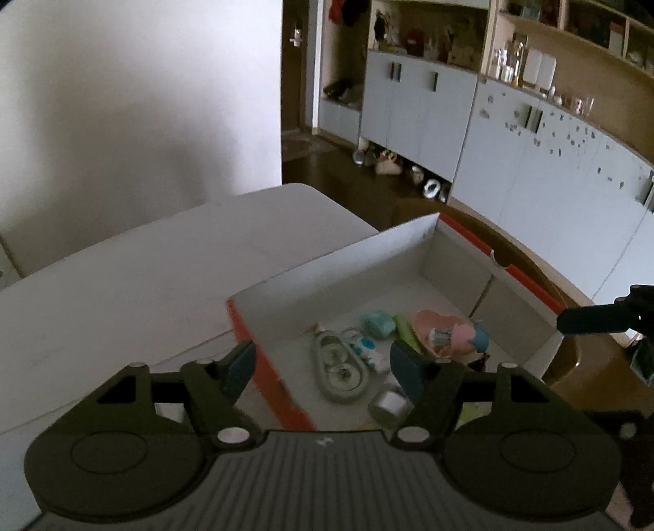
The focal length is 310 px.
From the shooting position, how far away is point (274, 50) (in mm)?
901

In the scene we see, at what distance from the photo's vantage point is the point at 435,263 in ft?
1.250

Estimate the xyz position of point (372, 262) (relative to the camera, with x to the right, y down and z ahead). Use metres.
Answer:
(0.052, -0.017, 0.329)

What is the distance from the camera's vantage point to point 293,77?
251.2 cm

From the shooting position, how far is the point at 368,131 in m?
2.285

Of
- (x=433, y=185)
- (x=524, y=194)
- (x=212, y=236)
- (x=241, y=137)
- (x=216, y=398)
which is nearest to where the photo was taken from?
(x=216, y=398)

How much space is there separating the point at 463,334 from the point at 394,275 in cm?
12.4

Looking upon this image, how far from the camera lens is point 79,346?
297 mm

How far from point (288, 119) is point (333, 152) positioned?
706mm

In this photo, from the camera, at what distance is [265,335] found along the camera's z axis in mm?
301

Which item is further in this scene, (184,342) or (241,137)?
(241,137)

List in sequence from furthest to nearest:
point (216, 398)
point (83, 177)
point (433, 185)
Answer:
point (433, 185) > point (83, 177) > point (216, 398)

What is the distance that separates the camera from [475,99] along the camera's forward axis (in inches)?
55.49

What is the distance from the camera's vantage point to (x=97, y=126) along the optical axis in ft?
2.279

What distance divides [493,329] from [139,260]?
20.98 inches

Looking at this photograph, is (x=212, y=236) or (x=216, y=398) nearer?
(x=216, y=398)

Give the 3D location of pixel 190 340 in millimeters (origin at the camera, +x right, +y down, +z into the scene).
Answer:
(-162, 74, 327)

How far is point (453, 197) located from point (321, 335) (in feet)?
6.320

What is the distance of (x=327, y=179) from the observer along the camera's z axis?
2206 millimetres

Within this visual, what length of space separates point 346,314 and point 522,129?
1.673m

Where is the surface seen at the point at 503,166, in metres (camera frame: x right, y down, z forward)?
(1.077, -0.672, 1.491)

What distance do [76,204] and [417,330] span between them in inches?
46.33

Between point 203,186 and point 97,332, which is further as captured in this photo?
point 203,186
